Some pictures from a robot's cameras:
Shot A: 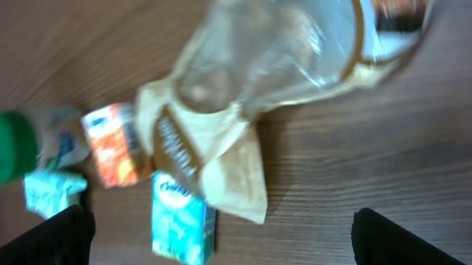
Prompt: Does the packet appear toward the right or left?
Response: Right

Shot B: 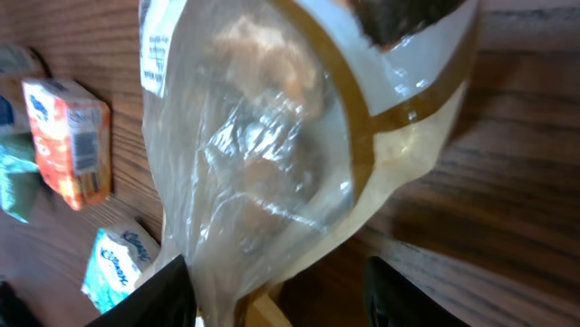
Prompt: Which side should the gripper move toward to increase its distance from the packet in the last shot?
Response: Right

